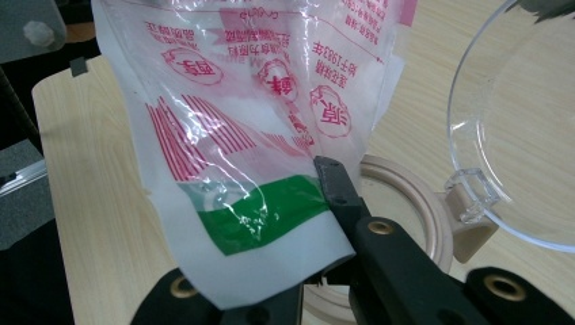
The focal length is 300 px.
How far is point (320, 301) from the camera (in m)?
0.104
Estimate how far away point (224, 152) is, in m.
0.079
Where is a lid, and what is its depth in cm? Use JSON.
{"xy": [511, 98], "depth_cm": 28.8}
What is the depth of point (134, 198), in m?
0.269
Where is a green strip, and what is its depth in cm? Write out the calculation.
Position in the image: (244, 226)
Edge pixels: (255, 189), (275, 238)
Apparent span = √((275 − 255)² + (238 − 189)²) = 53 px
Physical span ≈ 1.3 cm
Depth = focal length × physical span ÷ apparent span = 300 × 1.3 ÷ 53 = 7.4 cm
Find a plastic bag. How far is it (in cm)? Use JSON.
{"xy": [227, 174], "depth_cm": 7.6}
